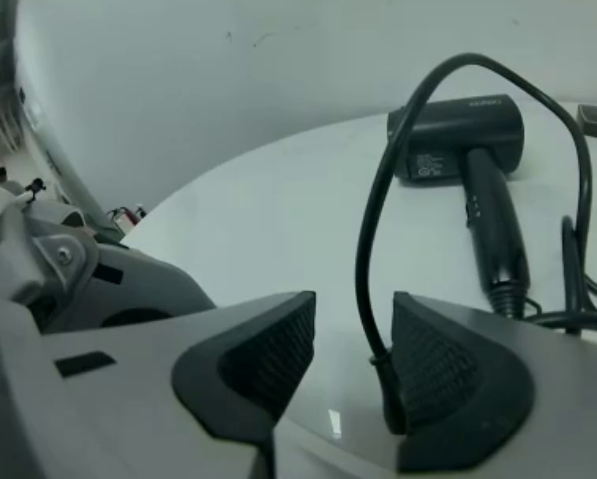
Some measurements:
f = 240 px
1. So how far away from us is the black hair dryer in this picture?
Approx. 14.5 centimeters.
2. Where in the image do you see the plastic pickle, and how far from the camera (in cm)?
I'd need a view that shows the plastic pickle, and this one doesn't.
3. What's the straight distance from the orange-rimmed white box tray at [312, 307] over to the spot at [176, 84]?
There isn't an orange-rimmed white box tray in this view.
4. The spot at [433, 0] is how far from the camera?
Approx. 18.2 centimeters.
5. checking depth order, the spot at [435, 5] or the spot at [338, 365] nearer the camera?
The spot at [338, 365].
